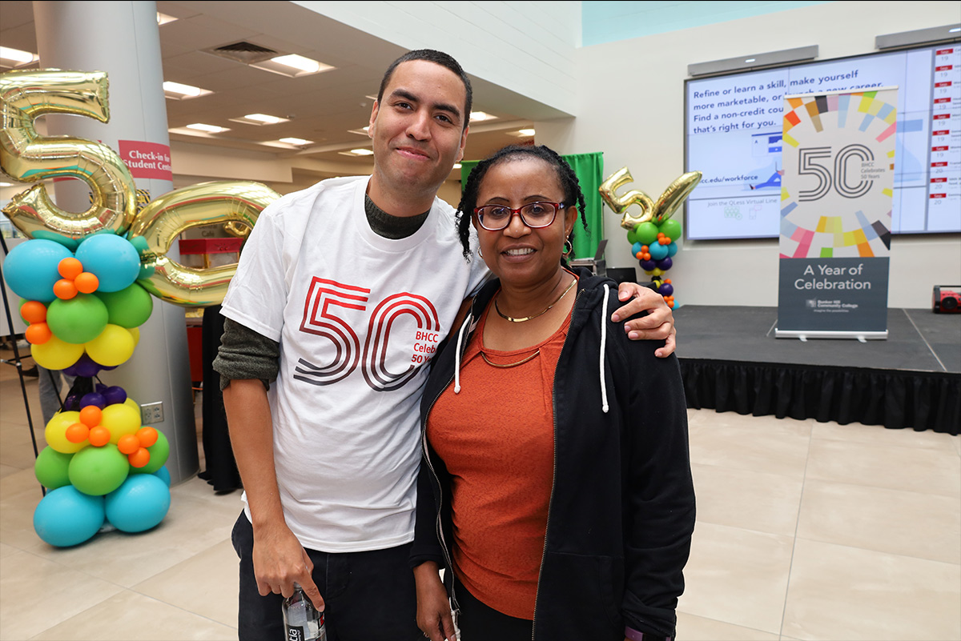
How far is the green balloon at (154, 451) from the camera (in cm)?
285.5
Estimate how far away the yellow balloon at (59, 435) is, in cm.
260.9
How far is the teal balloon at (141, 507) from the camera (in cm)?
273.2
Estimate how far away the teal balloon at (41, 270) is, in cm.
241.2
